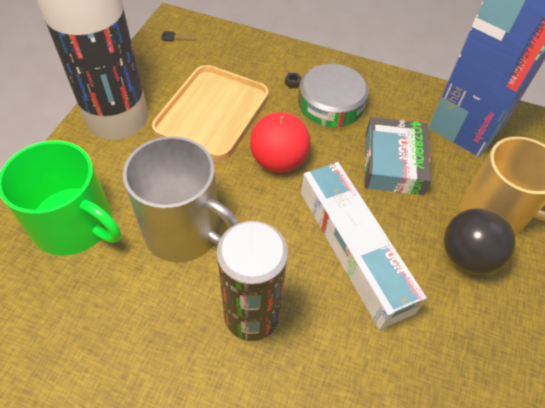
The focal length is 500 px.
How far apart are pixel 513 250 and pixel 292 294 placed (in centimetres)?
21.5

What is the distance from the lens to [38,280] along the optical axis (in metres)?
0.497

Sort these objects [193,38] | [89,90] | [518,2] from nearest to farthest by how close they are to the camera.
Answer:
[518,2], [89,90], [193,38]

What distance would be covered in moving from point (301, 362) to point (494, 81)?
350 millimetres

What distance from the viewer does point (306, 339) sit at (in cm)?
47.4

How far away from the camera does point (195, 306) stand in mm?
488

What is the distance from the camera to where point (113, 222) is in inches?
18.45

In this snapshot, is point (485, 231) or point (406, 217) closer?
point (485, 231)

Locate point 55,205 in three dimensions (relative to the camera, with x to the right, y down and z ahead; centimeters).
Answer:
(-23.3, 0.1, 54.2)

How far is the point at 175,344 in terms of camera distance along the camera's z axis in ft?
1.530

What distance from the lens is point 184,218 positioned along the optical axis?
1.475 ft

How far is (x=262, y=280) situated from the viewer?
1.190 feet

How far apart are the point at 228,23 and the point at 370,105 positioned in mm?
248

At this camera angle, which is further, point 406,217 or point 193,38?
point 193,38

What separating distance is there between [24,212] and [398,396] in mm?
370

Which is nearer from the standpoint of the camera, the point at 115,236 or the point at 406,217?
the point at 115,236

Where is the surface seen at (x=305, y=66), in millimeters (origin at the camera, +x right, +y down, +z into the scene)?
(45, -188, 686)

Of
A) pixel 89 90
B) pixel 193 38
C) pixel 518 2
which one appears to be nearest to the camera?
pixel 518 2

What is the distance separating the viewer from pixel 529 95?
72.35 inches

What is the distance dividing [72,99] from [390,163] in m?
1.472

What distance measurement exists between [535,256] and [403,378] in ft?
0.673

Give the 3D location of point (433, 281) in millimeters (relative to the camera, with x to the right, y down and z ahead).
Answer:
(163, 79, 512)

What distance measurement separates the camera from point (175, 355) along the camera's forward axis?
1.511 ft
